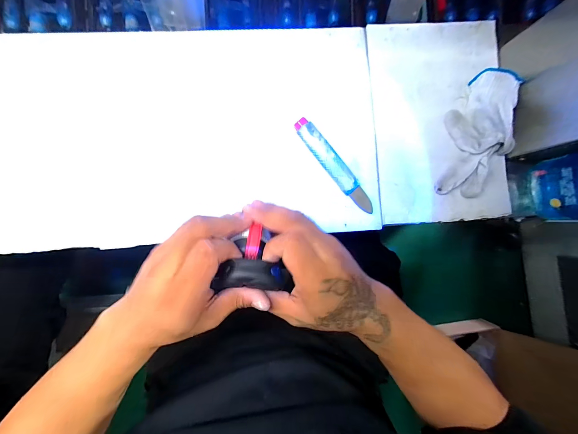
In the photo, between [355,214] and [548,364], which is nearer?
[355,214]

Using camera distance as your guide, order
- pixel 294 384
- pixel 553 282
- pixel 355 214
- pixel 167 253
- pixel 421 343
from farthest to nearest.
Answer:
pixel 553 282 → pixel 355 214 → pixel 294 384 → pixel 421 343 → pixel 167 253

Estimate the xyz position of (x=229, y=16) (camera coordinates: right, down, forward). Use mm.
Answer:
(-95, -317, 429)

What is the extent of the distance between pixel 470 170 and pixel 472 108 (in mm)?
88

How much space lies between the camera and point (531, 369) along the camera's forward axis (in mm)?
1106

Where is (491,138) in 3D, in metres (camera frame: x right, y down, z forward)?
(0.284, -0.110, 0.378)

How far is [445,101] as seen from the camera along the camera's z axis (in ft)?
1.32

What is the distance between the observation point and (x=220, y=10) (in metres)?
0.43

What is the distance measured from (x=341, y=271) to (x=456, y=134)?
0.30m

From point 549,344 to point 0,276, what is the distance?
1.64 meters

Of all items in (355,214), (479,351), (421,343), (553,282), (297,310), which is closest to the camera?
(297,310)

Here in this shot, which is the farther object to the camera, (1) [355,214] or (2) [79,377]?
(1) [355,214]

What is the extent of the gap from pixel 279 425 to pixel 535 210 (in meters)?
0.47

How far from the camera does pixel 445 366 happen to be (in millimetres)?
292

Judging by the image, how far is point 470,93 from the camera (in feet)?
1.30

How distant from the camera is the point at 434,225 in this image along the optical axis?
1.09 m

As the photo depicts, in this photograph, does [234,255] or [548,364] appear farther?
[548,364]

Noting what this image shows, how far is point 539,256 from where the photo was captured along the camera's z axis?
1.02m

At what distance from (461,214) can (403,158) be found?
0.390ft

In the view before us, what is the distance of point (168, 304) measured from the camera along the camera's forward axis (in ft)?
0.74

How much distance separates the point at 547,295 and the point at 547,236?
21.3cm

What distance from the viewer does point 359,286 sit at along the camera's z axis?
0.26m

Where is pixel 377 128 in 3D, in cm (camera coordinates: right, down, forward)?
(13.2, -13.0, 40.1)
